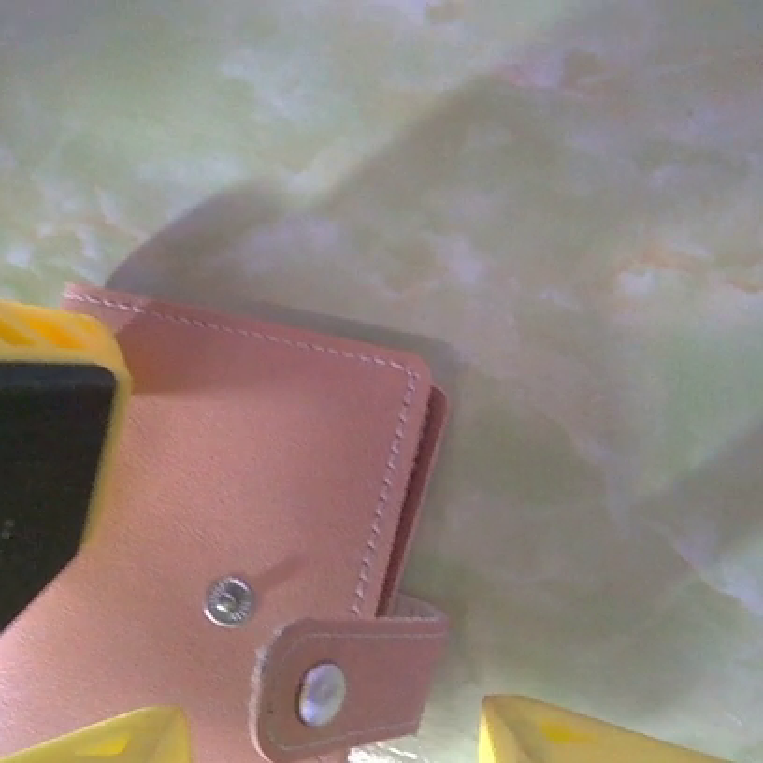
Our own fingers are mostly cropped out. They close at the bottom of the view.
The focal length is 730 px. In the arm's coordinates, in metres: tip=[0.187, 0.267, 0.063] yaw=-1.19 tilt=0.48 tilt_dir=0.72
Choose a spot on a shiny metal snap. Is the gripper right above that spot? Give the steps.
Shiny metal snap: pixel (229, 599)
Where the gripper would land: (356, 683)
Error right in the image ~ -0.026 m
Error up in the image ~ 0.009 m
Image right, in the arm's axes = (cos(yaw), sin(yaw)) = (cos(-1.19), sin(-1.19)) = (0.372, -0.928)
Image up, in the arm's axes = (-sin(yaw), cos(yaw)) = (0.928, 0.372)
Move = error right * image right + error up * image up = -0.026 * (0.372, -0.928) + 0.009 * (0.928, 0.372) = (-0.001, 0.027) m
Target = tip + move = (0.187, 0.267) + (-0.001, 0.027) = (0.186, 0.294) m
Distance to move = sqrt((-0.001)**2 + 0.027**2) = 0.027 m
Lined up (within 0.02 m)? 0.027 >= 0.02, so no
